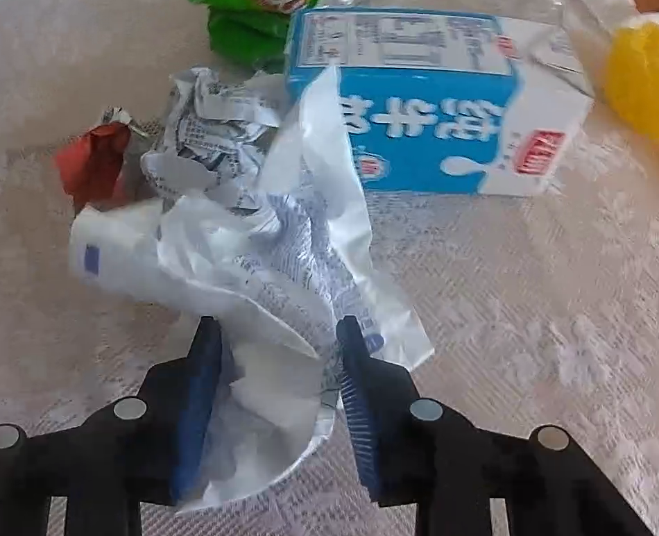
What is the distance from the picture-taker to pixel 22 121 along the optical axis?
0.204 metres

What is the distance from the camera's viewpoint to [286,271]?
12.0 cm

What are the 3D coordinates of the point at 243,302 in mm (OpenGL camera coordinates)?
(-22, -9, -110)

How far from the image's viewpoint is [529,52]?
0.123 meters

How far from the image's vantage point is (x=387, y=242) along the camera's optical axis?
0.549 feet

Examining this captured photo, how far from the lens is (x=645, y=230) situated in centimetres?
16.3

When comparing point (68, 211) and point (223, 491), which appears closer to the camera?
point (223, 491)

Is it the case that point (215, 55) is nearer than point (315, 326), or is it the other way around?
point (315, 326)

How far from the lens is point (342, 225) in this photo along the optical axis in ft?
0.419

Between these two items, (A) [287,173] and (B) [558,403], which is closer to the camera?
(A) [287,173]

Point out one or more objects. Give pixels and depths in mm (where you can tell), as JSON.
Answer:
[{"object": "lace tablecloth", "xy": [521, 321]}, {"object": "crumpled white wrapper", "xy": [250, 266], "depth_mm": 116}]

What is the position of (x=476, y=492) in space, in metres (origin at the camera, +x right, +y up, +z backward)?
(0.026, -0.038, -0.062)

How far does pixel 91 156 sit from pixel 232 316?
9.1cm

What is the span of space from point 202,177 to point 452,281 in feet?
0.327

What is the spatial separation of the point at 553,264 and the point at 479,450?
0.114m

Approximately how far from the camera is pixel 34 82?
8.63 inches

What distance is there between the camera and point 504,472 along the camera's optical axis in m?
0.070

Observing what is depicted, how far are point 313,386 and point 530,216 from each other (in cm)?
11.8
